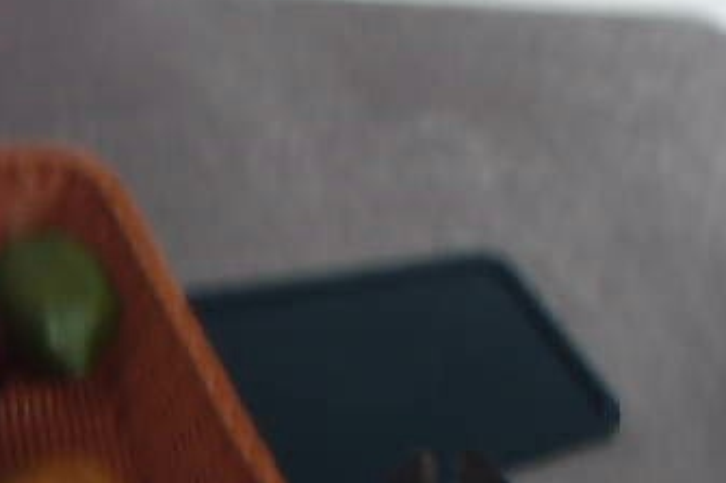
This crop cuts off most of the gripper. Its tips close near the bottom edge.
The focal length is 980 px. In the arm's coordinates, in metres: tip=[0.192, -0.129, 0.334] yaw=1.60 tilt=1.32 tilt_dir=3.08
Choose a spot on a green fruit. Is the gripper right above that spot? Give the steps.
Green fruit: pixel (53, 302)
Going straight down, the gripper lands: below the picture
Error right in the picture: about -0.110 m
Error up in the picture: about 0.268 m
Picture right, in the arm's axes = (cos(yaw), sin(yaw)) = (cos(1.60), sin(1.60)) = (-0.029, 1.000)
Picture up, in the arm's axes = (-sin(yaw), cos(yaw)) = (-1.000, -0.029)
Move = error right * picture right + error up * picture up = -0.110 * (-0.029, 1.000) + 0.268 * (-1.000, -0.029) = (-0.265, -0.118) m
New position = tip + move = (0.192, -0.129) + (-0.265, -0.118) = (-0.073, -0.247) m
Length of the move = sqrt((-0.265)^2 + (-0.118)^2) = 0.290 m
Lined up (within 0.02 m)? 0.290 >= 0.02, so no
